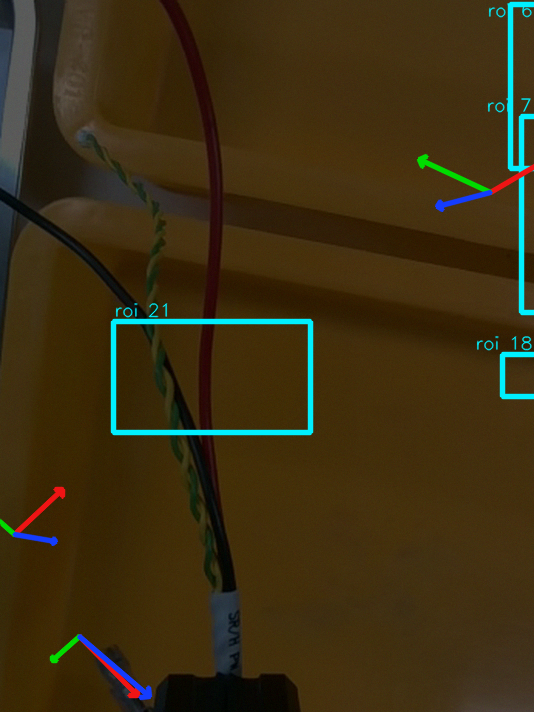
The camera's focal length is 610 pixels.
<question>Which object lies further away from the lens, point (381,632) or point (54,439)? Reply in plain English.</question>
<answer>My answer is point (381,632).</answer>
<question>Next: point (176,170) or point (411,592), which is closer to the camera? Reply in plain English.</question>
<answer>Point (176,170), it seems.</answer>
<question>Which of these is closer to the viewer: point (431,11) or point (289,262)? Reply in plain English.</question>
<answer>It looks like point (289,262) is nearer.</answer>
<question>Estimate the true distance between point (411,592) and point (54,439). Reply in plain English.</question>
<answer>Around 18.4 cm.</answer>
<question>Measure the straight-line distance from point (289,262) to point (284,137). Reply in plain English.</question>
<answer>Around 8.5 cm.</answer>
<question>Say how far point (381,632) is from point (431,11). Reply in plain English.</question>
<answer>~28.2 cm</answer>
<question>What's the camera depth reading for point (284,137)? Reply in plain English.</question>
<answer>Depth: 27.3 cm.</answer>
